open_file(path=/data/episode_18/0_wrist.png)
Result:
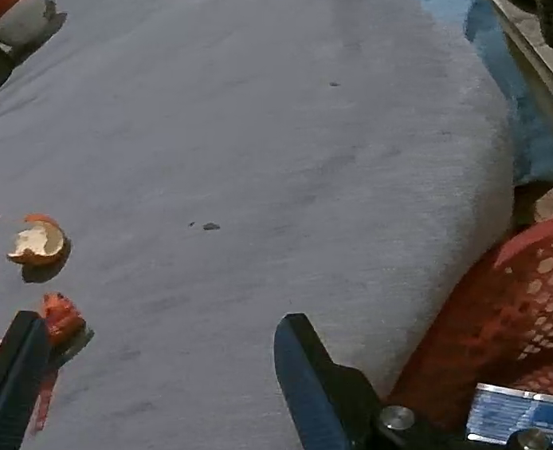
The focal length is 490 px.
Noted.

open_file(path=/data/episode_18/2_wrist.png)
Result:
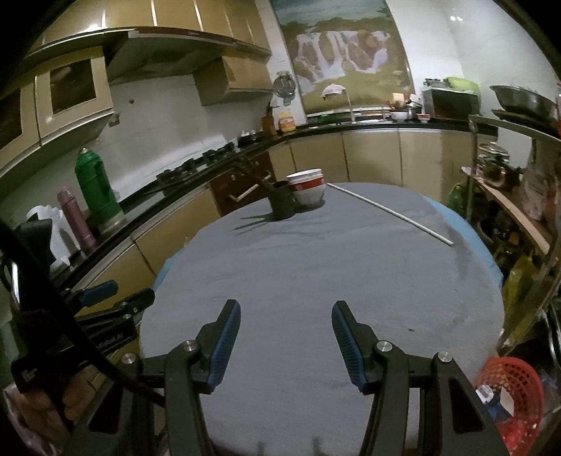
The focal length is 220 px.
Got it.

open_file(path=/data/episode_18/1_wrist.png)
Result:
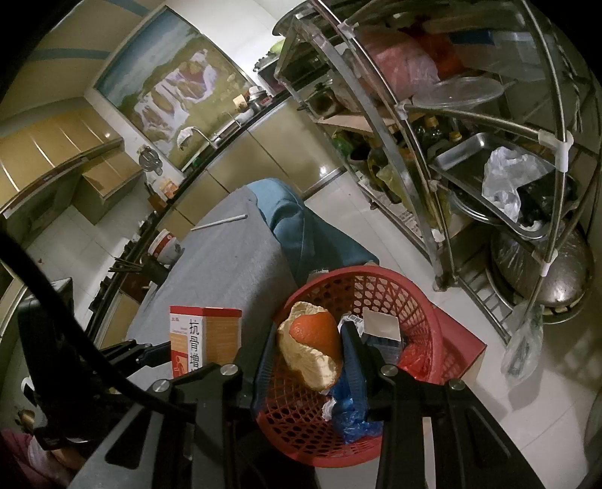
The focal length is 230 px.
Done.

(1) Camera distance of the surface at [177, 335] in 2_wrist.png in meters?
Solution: Approximately 0.360 meters.
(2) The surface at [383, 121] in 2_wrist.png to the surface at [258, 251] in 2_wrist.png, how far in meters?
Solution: Best guess: 1.429 meters.
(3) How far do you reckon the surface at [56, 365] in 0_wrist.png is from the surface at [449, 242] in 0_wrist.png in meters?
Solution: ~0.235 meters
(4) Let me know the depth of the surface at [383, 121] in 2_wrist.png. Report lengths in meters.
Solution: Looks like 1.268 meters.
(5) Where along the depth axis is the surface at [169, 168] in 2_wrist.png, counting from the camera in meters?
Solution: Approximately 1.240 meters.
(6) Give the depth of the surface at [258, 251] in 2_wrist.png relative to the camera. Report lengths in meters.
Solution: The camera is 0.539 meters from the surface at [258, 251] in 2_wrist.png.
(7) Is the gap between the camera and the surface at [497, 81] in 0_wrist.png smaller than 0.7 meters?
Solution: Yep
